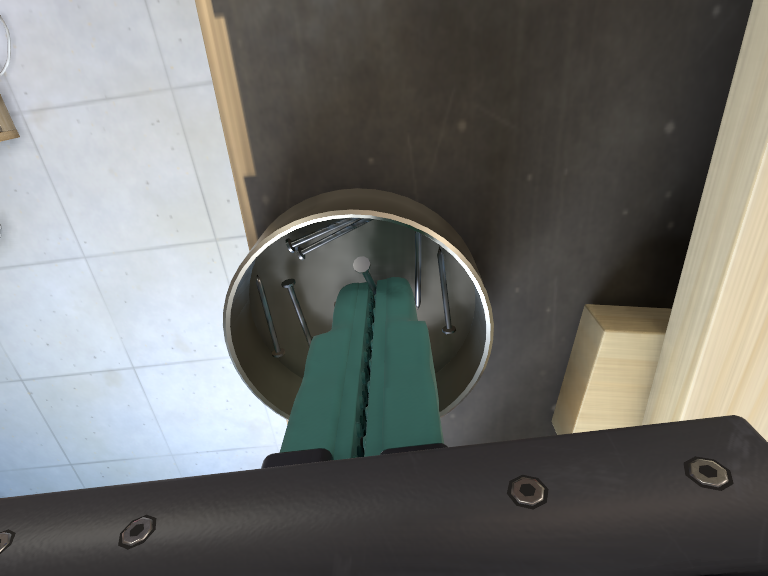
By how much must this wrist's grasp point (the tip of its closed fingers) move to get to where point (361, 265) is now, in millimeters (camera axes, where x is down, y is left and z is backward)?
(-12, 4, 26)

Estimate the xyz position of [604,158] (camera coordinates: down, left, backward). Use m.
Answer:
(-0.040, -0.067, -0.141)

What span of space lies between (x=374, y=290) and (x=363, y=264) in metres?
0.02

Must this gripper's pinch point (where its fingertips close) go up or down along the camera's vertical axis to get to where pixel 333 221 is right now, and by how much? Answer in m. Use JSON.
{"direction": "up", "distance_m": 0.028}

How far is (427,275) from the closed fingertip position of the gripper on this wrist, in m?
0.02

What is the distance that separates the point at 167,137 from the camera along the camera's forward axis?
41.79 inches

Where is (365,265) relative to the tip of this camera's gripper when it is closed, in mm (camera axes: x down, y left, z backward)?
(-12, 3, 26)

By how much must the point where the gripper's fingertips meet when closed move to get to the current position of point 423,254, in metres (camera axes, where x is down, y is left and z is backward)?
(-0.017, -0.015, 0.000)

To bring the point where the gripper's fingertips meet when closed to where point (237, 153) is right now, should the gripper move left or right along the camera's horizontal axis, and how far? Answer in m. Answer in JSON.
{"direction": "left", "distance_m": 0.044}

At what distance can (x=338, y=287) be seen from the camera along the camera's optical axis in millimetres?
159

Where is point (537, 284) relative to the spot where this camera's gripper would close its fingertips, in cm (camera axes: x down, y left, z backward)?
(-0.7, -5.5, -0.8)

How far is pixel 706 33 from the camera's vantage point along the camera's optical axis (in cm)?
12.5

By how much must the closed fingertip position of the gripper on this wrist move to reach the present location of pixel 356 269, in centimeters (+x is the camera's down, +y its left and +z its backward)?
(-1.1, 0.6, 2.6)

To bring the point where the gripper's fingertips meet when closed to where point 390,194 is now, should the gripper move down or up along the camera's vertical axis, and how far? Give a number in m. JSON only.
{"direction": "up", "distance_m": 0.035}

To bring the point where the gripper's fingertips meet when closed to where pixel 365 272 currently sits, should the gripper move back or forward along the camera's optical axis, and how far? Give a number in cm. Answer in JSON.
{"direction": "back", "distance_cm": 2.6}

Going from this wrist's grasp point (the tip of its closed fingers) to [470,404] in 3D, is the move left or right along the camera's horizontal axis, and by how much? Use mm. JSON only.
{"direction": "right", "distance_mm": 37}

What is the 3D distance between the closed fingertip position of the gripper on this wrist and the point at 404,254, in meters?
0.02

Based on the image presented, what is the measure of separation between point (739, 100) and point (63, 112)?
1282 mm

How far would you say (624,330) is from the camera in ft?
0.49

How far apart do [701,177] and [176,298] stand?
51.01 inches
